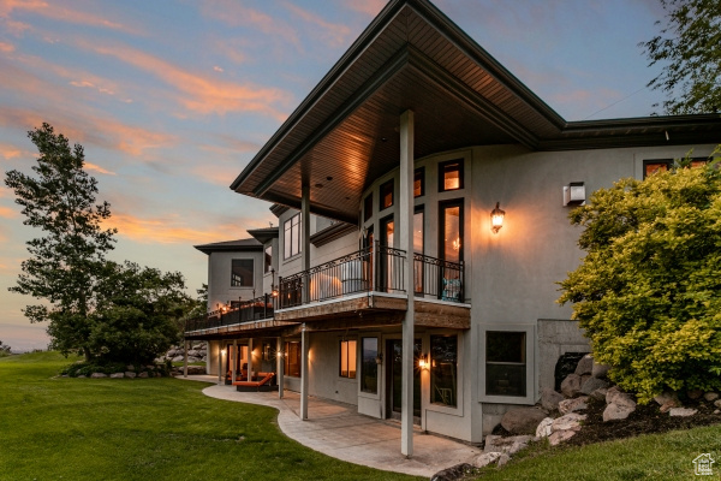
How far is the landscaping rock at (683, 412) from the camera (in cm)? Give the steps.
Edges: (668, 411), (697, 412)
Actual size ~ 37.2 cm
Size in the image = sqrt((697 - 668)**2 + (412 - 411)**2) = 29 px
Focal length ~ 420 px
Distance from the camera = focal length * actual size / size in the image = 420 * 37.2 / 29 = 538.8 cm
